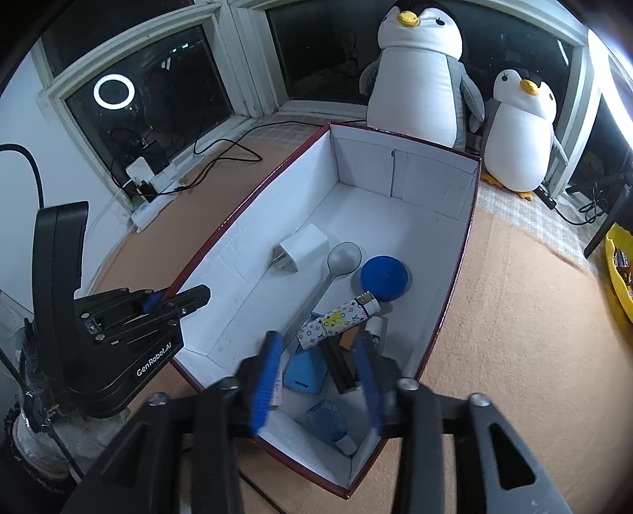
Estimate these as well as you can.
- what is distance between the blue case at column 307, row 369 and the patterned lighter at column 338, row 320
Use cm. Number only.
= 5.6
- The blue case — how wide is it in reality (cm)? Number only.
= 3.6
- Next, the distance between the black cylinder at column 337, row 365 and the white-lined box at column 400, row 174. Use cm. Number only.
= 23.8
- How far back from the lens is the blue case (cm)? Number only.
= 21.9
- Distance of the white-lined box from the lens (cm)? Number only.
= 28.0
